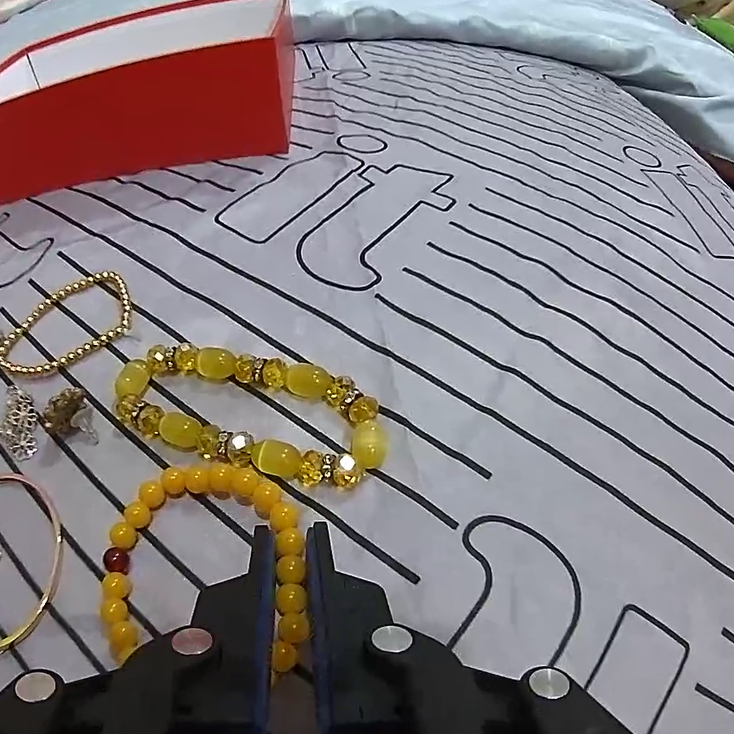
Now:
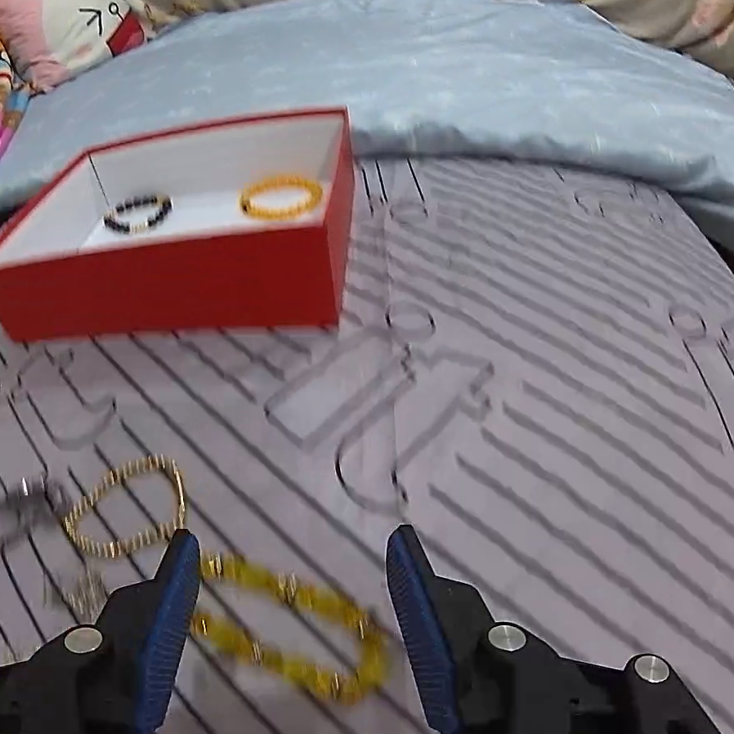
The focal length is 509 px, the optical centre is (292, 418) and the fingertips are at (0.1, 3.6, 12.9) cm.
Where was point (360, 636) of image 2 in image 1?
[347, 413]
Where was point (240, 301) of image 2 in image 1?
[185, 132]
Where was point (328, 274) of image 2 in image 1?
[278, 90]
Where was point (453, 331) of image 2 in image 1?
[408, 152]
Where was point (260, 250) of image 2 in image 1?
[206, 65]
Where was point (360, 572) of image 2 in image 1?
[336, 348]
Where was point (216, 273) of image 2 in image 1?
[160, 99]
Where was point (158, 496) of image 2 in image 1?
[99, 308]
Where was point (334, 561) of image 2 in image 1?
[305, 341]
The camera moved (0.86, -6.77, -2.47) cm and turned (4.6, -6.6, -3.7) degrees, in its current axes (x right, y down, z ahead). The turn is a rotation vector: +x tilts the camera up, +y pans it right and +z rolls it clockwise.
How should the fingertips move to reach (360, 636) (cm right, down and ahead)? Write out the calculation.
Match in image 1: (347, 413)
Lens distortion: too large to triangulate
Depth ~ 17.3 cm
Right of the camera ~ 2.5 cm
Down from the camera ~ 8.0 cm
Offset = (right, down, depth) - fingertips = (2.5, 8.0, 17.3) - (0.1, 3.6, 12.9) = (2.4, 4.4, 4.4) cm
Would closing now pinch that exact spot? no
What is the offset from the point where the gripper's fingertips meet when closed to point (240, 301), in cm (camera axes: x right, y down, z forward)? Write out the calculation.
Match in image 1: (185, 132)
Lens distortion: too large to triangulate
Depth ~ 26.1 cm
Right of the camera ~ -2.7 cm
Down from the camera ~ -6.2 cm
Offset = (right, down, depth) - fingertips = (-2.7, -6.2, 26.1) - (0.1, 3.6, 12.9) = (-2.8, -9.8, 13.2) cm
Would closing now pinch that exact spot? no
